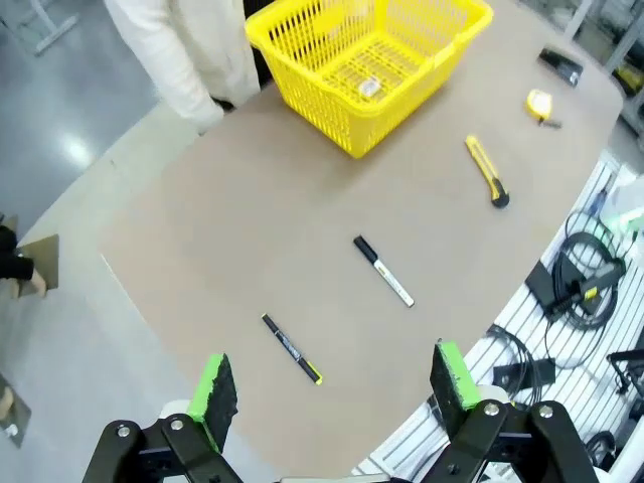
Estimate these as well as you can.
What is the depth value of point (348,201)? No need to be exact. Don't use digits.

Five hundred ninety-eight millimetres.

Point (340,240) — depth? No need to be exact. Don't use digits.

Five hundred eighty millimetres.

Point (529,376) — depth? No need to be exact. Don't use digits.

Six hundred nineteen millimetres.

